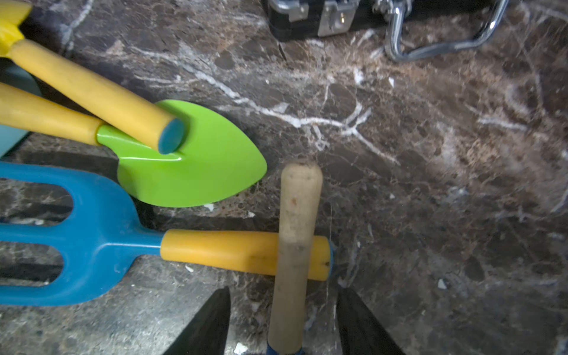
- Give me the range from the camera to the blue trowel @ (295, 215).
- about 10.4 centimetres
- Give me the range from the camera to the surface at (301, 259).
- about 10.6 centimetres
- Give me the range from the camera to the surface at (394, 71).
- about 18.0 centimetres
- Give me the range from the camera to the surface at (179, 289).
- about 13.2 centimetres
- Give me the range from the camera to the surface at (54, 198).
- about 13.7 centimetres
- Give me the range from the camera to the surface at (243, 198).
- about 14.7 centimetres
